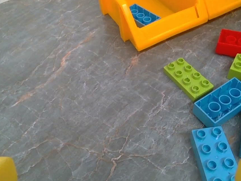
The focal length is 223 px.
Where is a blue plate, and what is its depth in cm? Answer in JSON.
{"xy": [215, 162], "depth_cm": 20.6}
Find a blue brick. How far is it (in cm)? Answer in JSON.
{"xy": [141, 13], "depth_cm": 36.5}
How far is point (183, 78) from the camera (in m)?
0.290
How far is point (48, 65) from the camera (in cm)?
35.1
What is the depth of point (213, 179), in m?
0.201
